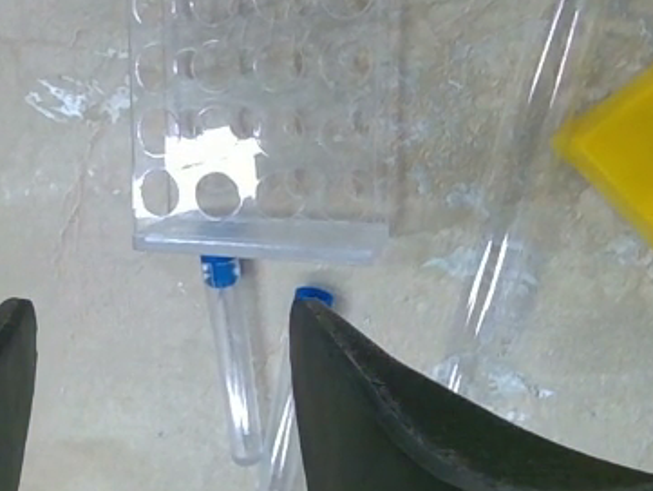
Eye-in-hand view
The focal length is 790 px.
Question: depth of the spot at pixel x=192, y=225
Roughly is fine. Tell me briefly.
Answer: Somewhere near 274 millimeters.

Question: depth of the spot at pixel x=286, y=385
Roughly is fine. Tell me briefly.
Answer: Somewhere near 279 millimeters.

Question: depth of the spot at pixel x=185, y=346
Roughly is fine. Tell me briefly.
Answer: Somewhere near 285 millimeters.

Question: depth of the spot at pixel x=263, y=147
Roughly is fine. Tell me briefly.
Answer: Somewhere near 263 millimeters.

